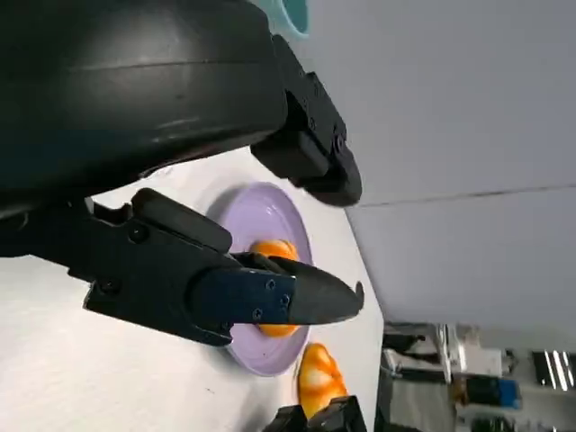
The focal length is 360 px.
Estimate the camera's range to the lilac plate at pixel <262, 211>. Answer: approximately 36.6 cm
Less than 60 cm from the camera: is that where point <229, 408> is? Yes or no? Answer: yes
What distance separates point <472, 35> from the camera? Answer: approximately 38.5 cm
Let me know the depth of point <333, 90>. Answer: approximately 46.5 cm
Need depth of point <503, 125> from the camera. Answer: approximately 44.0 cm
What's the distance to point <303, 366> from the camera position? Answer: approximately 39.7 cm
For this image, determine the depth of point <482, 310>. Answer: approximately 67.2 cm
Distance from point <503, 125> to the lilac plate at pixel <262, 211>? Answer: approximately 32.4 cm
